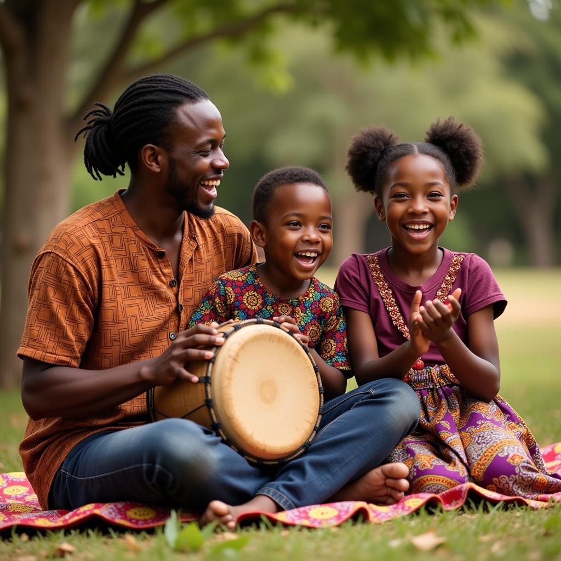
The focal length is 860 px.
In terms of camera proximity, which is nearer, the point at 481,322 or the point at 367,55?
the point at 481,322

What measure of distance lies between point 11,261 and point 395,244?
5210mm

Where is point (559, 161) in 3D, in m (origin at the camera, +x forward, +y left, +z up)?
(37.69, -12.24, 5.23)

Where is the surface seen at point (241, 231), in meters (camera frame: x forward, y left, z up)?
(4.26, 0.19, 0.24)

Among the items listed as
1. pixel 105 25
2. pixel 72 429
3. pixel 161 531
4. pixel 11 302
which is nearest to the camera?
pixel 161 531

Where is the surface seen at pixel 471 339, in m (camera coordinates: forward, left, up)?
(3.97, -0.89, -0.28)

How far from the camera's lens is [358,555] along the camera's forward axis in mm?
2604

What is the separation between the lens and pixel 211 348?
11.2 ft

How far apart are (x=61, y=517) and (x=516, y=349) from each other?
9874 millimetres

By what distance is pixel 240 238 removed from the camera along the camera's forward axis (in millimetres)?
4250

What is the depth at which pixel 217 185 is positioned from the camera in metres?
3.90

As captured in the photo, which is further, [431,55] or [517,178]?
[517,178]

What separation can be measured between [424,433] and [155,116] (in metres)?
1.88

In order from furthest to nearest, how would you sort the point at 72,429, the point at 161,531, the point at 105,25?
the point at 105,25
the point at 72,429
the point at 161,531

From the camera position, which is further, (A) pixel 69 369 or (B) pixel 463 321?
(B) pixel 463 321

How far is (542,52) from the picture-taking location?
3844 centimetres

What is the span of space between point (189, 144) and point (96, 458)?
4.59 feet

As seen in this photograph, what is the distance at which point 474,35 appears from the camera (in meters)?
8.32

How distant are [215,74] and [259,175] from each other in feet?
18.7

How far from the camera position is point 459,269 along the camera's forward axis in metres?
4.14

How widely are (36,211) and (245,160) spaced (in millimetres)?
29297

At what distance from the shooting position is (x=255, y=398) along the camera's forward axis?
11.3ft

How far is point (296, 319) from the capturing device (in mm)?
3906
